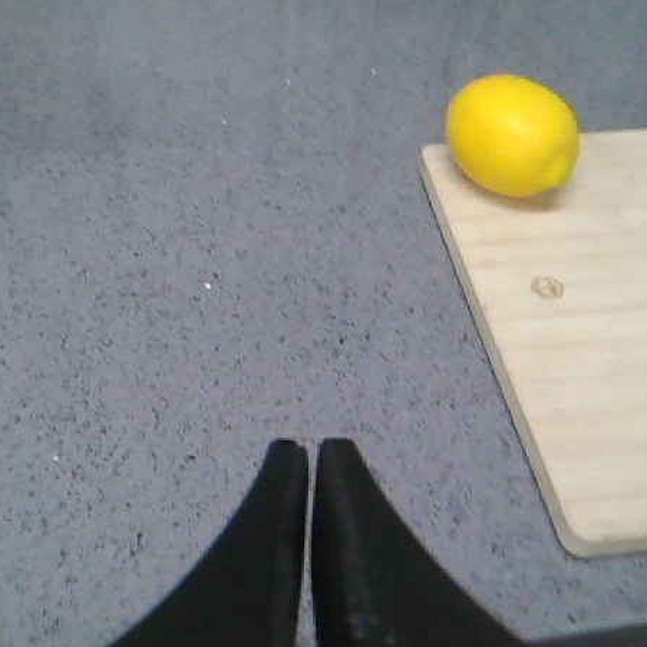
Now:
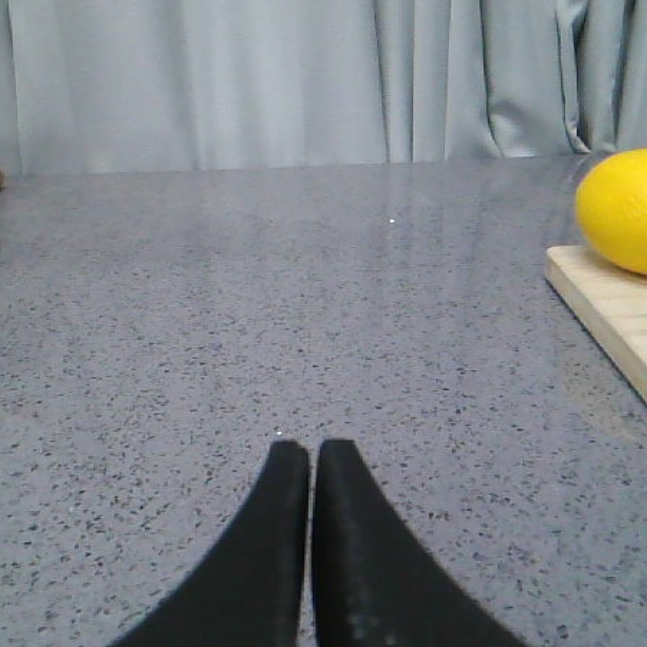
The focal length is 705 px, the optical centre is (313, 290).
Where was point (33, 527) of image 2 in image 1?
[32, 478]
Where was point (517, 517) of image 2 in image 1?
[376, 443]
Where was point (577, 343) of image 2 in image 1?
[436, 258]
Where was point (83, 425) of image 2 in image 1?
[47, 371]
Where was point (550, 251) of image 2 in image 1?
[424, 152]
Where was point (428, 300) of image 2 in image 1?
[321, 205]
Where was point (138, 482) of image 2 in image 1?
[103, 430]
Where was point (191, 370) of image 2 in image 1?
[125, 304]
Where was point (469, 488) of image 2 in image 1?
[346, 419]
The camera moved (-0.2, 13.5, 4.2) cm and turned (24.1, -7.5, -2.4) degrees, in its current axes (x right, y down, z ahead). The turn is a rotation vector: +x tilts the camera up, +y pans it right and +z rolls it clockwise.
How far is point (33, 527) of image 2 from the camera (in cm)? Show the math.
Match in image 1: (32, 478)
Lens distortion: small
With the camera's turn undone = (32, 478) rotated by (-24.1, 7.5, 2.4) degrees = (69, 827)
Shift in y = 827 - 527 = 300 px
Pixels from centre = 827 - 290 = 537 px
Depth = (focal length * move down - pixels from centre * move ahead) / shift = (705 * 13.5 - 537 * 4.2) / 300 = (9517.5 - 2255.4) / 300 = 7262.1 / 300 = 24.2 cm
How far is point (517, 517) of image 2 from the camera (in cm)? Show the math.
Match in image 1: (376, 443)
Lens distortion: small
With the camera's turn undone = (376, 443) rotated by (-24.1, 7.5, 2.4) degrees = (481, 823)
Shift in y = 823 - 517 = 306 px
Pixels from centre = 823 - 290 = 533 px
Depth = (focal length * move down - pixels from centre * move ahead) / shift = (705 * 13.5 - 533 * 4.2) / 306 = (9517.5 - 2238.6) / 306 = 7278.9 / 306 = 23.8 cm
